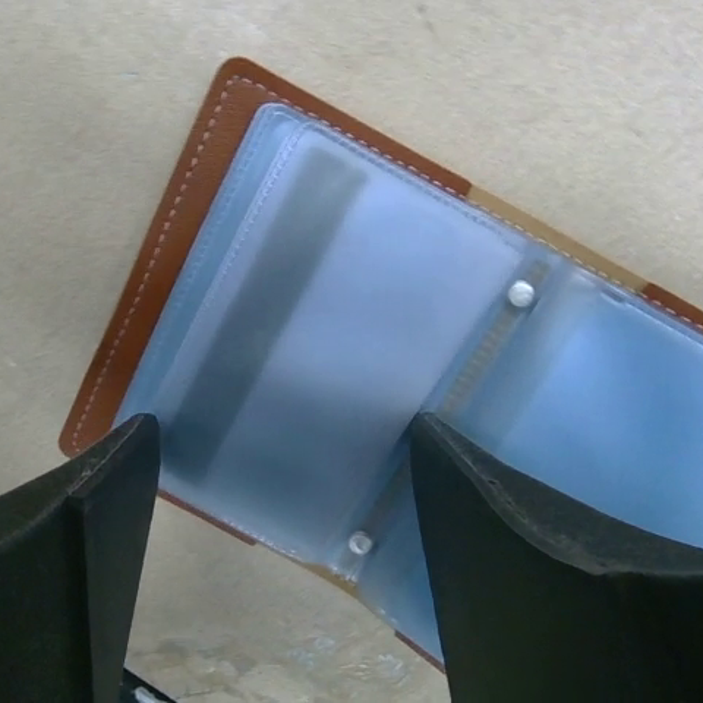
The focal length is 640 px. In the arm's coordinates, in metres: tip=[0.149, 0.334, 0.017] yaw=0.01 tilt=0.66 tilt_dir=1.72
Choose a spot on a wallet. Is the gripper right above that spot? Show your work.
Wallet: at (350, 299)
Where the gripper would land: (285, 424)
Error right in the picture: about 0.014 m
Error up in the picture: about 0.031 m
Picture right, in the arm's axes = (cos(yaw), sin(yaw)) = (cos(0.01), sin(0.01)) = (1.000, 0.010)
Picture up, in the arm's axes = (-sin(yaw), cos(yaw)) = (-0.010, 1.000)
Move = error right * picture right + error up * picture up = 0.014 * (1.000, 0.010) + 0.031 * (-0.010, 1.000) = (0.014, 0.031) m
Goal = tip + move = (0.149, 0.334) + (0.014, 0.031) = (0.163, 0.365) m
Length of the move = sqrt(0.014^2 + 0.031^2) = 0.034 m
Lined up (within 0.02 m)? 0.034 >= 0.02, so no
